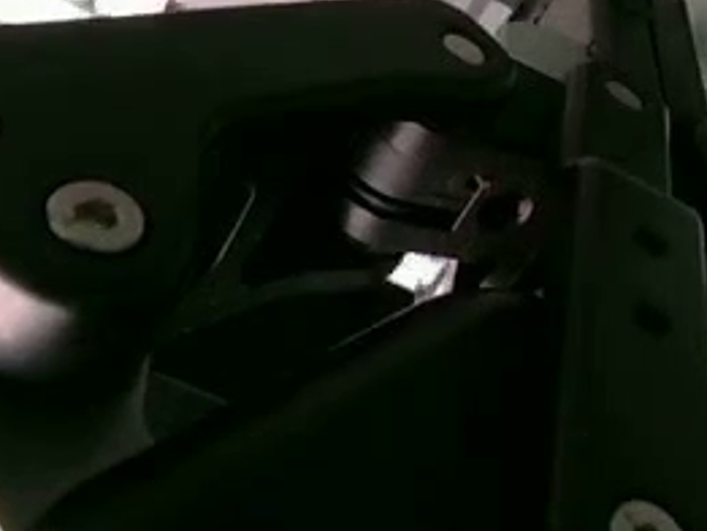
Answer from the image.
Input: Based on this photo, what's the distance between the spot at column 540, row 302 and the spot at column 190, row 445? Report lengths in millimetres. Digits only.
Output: 33
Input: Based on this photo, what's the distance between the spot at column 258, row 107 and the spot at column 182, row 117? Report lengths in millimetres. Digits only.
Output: 8
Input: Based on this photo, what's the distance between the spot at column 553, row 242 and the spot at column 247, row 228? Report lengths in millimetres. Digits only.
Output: 31
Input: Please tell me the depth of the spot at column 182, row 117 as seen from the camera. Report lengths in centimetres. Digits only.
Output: 8.8
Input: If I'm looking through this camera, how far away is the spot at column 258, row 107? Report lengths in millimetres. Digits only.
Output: 94
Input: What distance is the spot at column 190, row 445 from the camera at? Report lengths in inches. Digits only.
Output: 2.8
